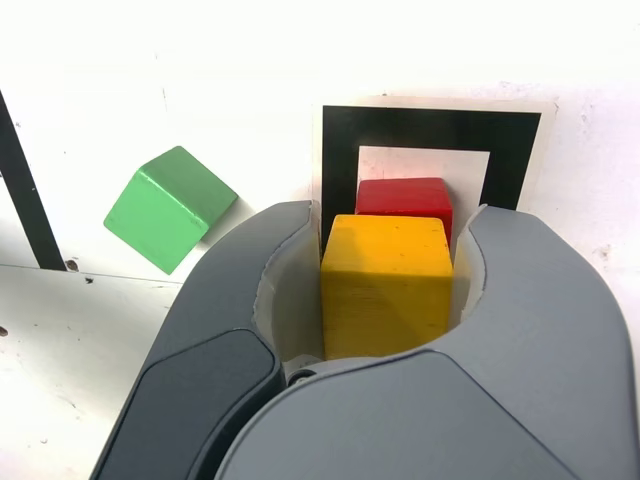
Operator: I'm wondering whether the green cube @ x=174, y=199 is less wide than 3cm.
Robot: No
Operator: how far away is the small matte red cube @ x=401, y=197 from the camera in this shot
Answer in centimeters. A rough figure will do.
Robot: 17cm
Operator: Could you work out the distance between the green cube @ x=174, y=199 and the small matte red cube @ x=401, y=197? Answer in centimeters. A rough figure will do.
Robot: 10cm
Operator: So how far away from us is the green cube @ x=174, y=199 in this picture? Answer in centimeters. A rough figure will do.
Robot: 17cm
